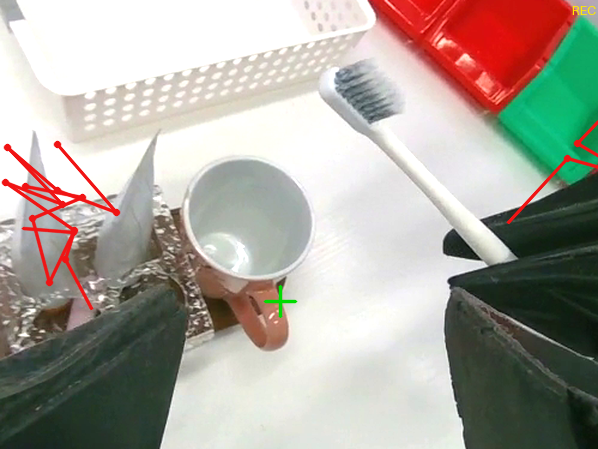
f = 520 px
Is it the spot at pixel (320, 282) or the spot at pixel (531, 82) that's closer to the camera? The spot at pixel (320, 282).
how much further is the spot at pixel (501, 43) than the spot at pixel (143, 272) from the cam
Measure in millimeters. 359 millimetres.
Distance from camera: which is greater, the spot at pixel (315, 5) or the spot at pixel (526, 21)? The spot at pixel (526, 21).
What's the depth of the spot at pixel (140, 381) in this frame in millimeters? 117 millimetres.
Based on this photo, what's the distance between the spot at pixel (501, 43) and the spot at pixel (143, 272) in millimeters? 568 millimetres.
